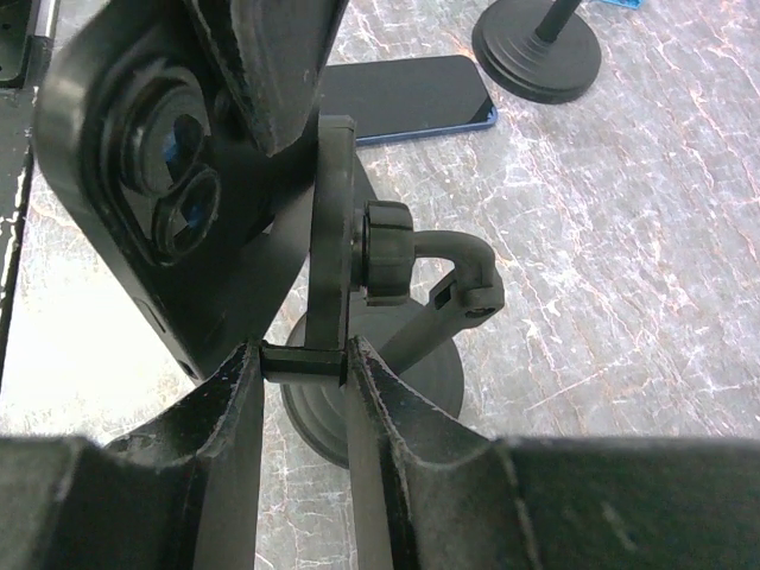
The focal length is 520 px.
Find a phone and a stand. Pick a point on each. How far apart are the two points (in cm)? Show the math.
Phone: at (416, 97), depth ≈ 40.2 cm
Stand: at (534, 52), depth ≈ 42.8 cm
Gap in the image plane ≈ 11.6 cm
Depth gap = 42.8 − 40.2 = 2.6 cm
Straight-line distance = √(gap in the image plane² + depth gap²) = √(11.6² + 2.6²) = 11.9 cm
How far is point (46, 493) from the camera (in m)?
0.03
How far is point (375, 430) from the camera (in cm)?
8.1
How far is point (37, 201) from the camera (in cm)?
33.2
